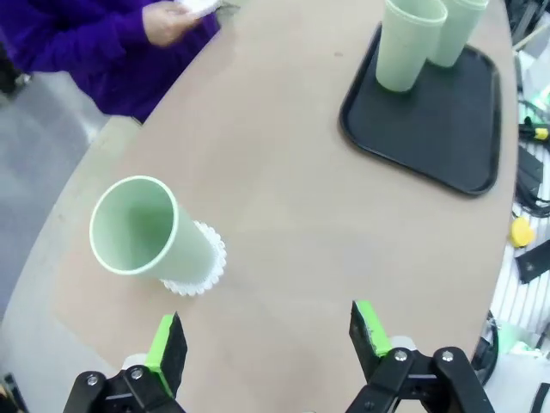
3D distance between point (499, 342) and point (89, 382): 61.0 cm.
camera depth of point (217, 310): 35.6 cm.
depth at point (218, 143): 43.0 cm.
